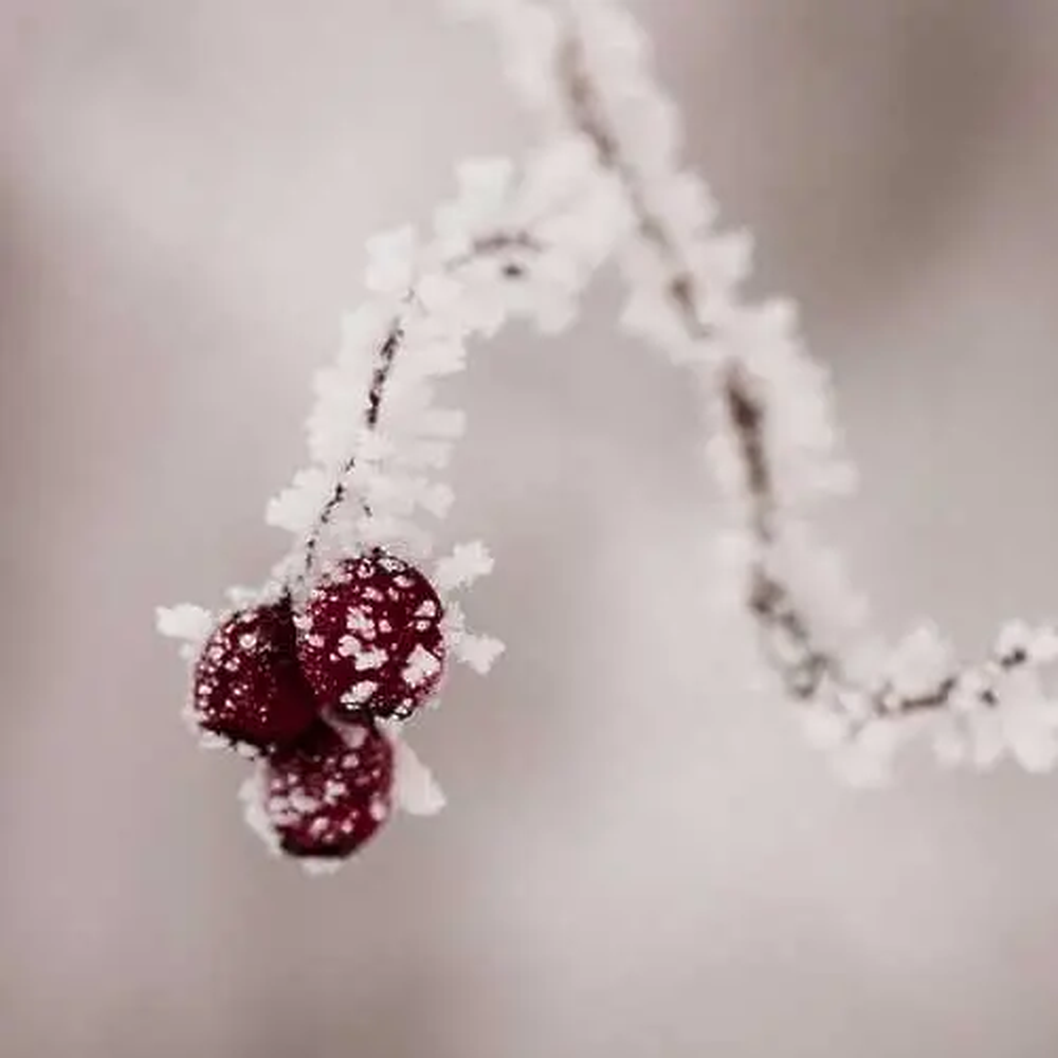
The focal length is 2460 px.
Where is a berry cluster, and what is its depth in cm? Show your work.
Location: (322, 697)
Endpoints: (274, 843), (375, 549)
Size in the image = sqrt((375 - 274)^2 + (843 - 549)^2) = 311 px
True size: about 1.6 cm
Depth = focal length * true size / size in the image = 2460 * 1.6 / 311 = 12.7 cm
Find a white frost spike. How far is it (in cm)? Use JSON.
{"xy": [413, 777], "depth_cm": 14.2}
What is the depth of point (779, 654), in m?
0.14
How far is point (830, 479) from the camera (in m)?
0.14
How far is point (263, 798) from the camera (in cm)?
13.4
